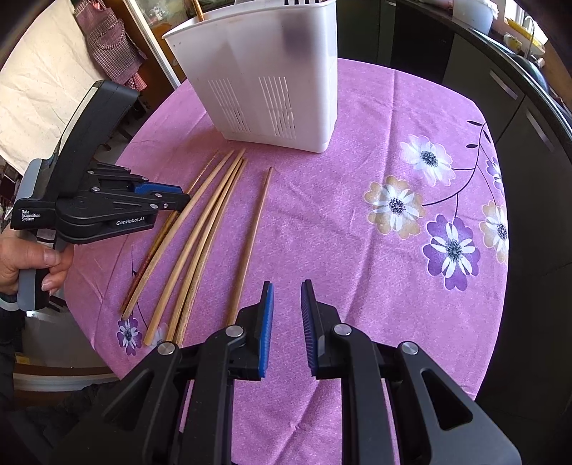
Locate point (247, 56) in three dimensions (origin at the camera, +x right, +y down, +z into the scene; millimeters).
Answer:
(-27, -135, 124)

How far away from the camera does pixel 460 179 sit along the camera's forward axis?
184mm

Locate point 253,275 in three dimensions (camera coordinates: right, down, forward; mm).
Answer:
(-26, 34, 188)

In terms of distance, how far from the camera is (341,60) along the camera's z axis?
292mm

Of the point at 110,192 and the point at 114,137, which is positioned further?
the point at 114,137

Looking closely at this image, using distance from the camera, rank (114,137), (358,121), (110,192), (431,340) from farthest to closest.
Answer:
(114,137) > (358,121) > (431,340) > (110,192)

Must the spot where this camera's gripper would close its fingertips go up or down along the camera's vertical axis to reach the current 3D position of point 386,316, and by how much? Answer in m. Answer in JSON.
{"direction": "down", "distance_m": 0.028}

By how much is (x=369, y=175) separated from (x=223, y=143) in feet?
0.579

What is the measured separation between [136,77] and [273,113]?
4.322 feet

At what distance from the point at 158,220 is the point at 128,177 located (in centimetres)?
6.6

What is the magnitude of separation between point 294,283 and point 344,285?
0.042 m

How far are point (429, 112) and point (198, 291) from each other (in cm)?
36.6

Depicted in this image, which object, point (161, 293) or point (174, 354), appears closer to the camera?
point (174, 354)

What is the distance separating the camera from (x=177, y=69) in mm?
909

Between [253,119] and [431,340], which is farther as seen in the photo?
[253,119]

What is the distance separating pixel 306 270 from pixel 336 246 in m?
0.033

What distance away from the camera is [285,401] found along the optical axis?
0.145m

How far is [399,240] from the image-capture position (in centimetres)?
17.6

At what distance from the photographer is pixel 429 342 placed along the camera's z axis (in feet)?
0.462

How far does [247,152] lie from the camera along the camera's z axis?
0.781 ft

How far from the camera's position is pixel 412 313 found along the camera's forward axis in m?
0.153

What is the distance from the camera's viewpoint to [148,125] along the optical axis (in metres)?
0.315

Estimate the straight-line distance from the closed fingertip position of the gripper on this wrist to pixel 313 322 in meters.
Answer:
0.043

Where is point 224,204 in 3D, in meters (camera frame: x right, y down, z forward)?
(-0.059, -0.031, 0.214)

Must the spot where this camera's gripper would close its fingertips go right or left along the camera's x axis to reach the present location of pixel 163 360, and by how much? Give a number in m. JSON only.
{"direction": "left", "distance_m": 0.042}

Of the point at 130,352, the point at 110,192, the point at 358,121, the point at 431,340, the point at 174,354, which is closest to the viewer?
the point at 174,354

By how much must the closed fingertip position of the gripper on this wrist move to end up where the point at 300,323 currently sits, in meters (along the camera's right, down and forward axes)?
(0.012, 0.034, 0.038)
